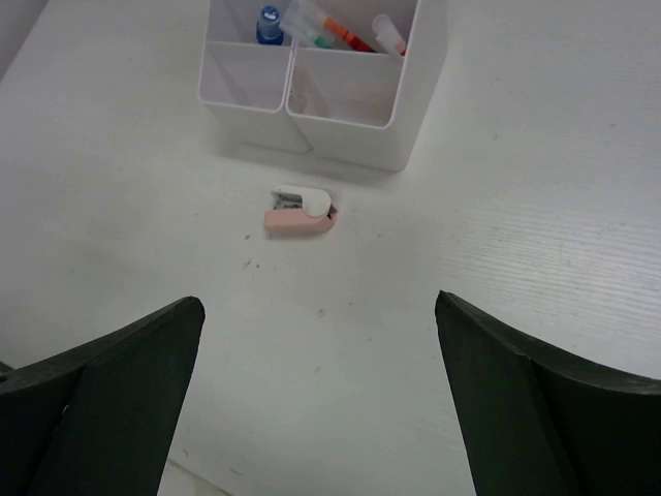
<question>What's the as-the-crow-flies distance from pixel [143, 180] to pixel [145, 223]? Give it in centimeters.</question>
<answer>around 5.6 centimeters</answer>
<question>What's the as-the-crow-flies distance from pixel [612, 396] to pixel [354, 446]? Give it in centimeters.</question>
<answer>around 28.1 centimeters</answer>
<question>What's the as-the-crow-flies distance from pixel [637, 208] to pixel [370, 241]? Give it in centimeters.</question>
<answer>around 20.1 centimeters</answer>
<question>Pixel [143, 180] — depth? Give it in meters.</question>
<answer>around 0.458 meters</answer>
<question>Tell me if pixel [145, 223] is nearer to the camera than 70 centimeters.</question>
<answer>yes</answer>
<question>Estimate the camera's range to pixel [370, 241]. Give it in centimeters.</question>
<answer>around 35.3 centimeters</answer>
